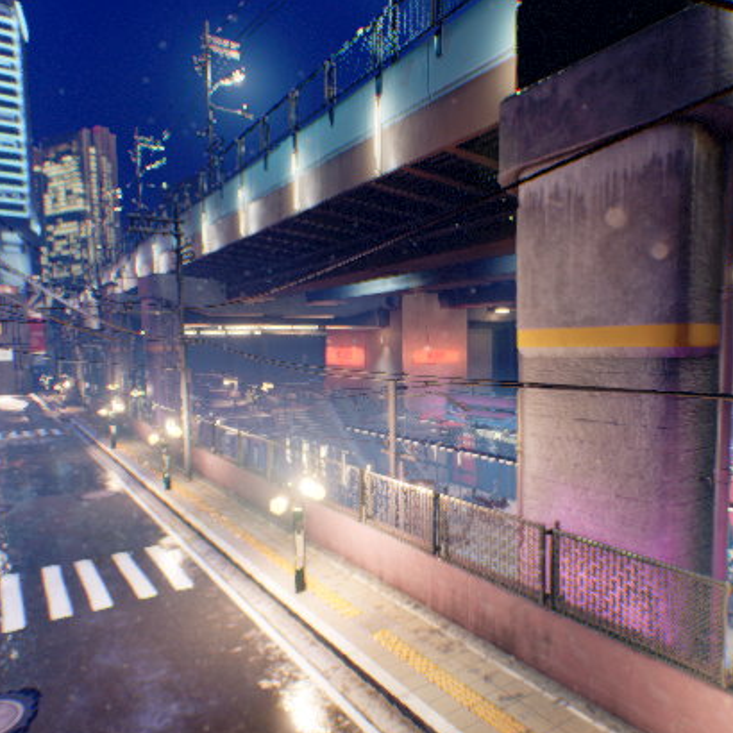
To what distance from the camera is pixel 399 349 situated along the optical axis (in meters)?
43.6

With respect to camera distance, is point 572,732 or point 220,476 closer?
point 572,732

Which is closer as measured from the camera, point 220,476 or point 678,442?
point 678,442

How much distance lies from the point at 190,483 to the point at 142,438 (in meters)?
11.8

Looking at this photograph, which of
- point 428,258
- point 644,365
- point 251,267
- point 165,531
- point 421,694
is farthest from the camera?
point 251,267

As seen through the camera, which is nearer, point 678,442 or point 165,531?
point 678,442

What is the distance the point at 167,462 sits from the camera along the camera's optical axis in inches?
794

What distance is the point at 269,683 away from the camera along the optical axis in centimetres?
850

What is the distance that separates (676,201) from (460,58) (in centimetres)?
680

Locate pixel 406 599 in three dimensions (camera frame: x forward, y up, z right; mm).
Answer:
(10632, -4458, 790)

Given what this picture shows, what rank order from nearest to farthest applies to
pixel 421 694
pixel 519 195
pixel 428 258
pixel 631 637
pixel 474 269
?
pixel 631 637, pixel 421 694, pixel 519 195, pixel 428 258, pixel 474 269

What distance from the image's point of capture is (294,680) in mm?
8555

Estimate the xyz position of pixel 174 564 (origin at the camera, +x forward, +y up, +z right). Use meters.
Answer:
(13.64, -4.69, -4.48)

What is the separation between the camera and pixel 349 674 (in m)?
8.58

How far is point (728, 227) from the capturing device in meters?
7.98

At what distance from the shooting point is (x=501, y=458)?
2148cm

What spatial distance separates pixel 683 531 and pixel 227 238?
22053 mm

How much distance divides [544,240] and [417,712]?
24.8 feet

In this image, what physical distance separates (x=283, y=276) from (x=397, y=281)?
19.5ft

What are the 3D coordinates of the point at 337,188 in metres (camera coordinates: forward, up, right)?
(17.42, 5.23, -0.80)

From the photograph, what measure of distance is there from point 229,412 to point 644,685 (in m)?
39.3

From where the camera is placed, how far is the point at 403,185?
16.9 meters

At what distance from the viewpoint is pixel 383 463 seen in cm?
4150
